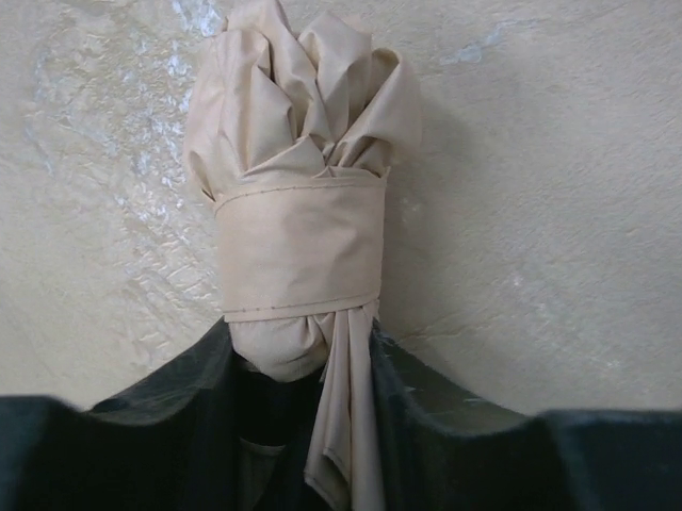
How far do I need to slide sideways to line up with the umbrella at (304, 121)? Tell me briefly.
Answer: To line the gripper up with the umbrella at (304, 121), it needs to move 0.1cm right.
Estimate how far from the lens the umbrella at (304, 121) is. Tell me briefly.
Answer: The range from the camera to the umbrella at (304, 121) is 10.4cm.
